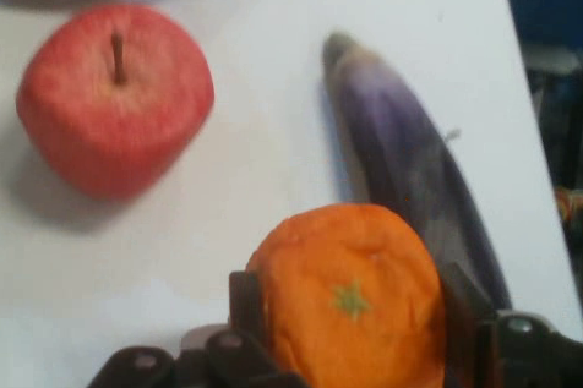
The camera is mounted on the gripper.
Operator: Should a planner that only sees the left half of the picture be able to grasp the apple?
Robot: Yes
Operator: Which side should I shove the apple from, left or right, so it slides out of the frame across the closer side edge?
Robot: Right
